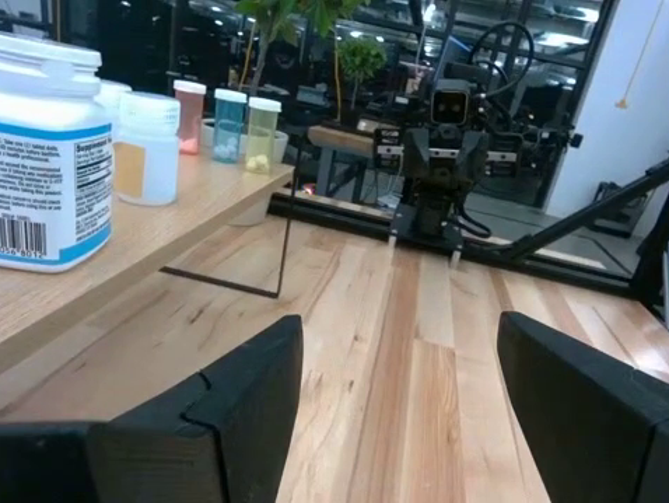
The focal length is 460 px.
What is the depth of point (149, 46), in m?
3.280
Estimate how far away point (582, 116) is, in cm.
341.0
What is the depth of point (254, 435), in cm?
7.2
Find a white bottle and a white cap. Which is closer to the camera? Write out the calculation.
White bottle: at (32, 122), depth ≈ 15.2 cm
White cap: at (188, 87), depth ≈ 38.9 cm
Depths: 15.2 < 38.9
Closer: white bottle
